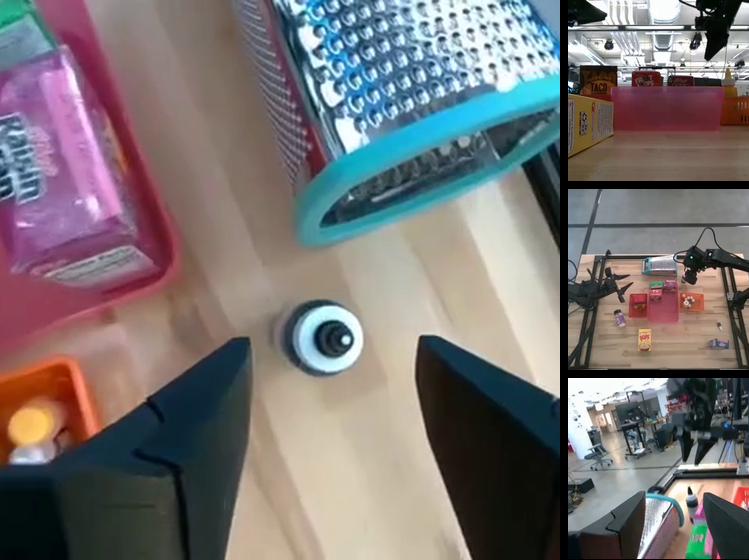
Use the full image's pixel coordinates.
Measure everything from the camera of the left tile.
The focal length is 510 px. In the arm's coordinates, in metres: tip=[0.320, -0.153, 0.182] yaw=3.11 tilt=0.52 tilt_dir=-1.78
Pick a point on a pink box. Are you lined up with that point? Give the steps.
Pink box: at (53, 179)
Where the gripper would land: (299, 359)
Offset right in the image: about -0.087 m
Offset up in the image: about 0.059 m
Image right, in the arm's axes = (cos(yaw), sin(yaw)) = (cos(3.11), sin(3.11)) = (-1.000, 0.032)
Image up, in the arm's axes = (-sin(yaw), cos(yaw)) = (-0.032, -1.000)
Move = offset right * image right + offset up * image up = -0.087 * (-1.000, 0.032) + 0.059 * (-0.032, -1.000) = (0.085, -0.062) m
New position = tip + move = (0.320, -0.153) + (0.085, -0.062) = (0.405, -0.215) m
Distance to move = sqrt(0.085^2 + (-0.062)^2) = 0.105 m
Lined up (within 0.02 m)? 0.105 >= 0.02, so no
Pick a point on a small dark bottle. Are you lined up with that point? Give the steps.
Small dark bottle: at (322, 339)
Where the gripper would land: (299, 359)
Offset right in the image: about 0.008 m
Offset up in the image: about 0.008 m
Image right, in the arm's axes = (cos(yaw), sin(yaw)) = (cos(3.11), sin(3.11)) = (-1.000, 0.032)
Image up, in the arm's axes = (-sin(yaw), cos(yaw)) = (-0.032, -1.000)
Move = offset right * image right + offset up * image up = 0.008 * (-1.000, 0.032) + 0.008 * (-0.032, -1.000) = (-0.008, -0.008) m
New position = tip + move = (0.320, -0.153) + (-0.008, -0.008) = (0.312, -0.161) m
Distance to move = sqrt((-0.008)^2 + (-0.008)^2) = 0.011 m
Lined up (within 0.02 m)? 0.011 < 0.02, so yes
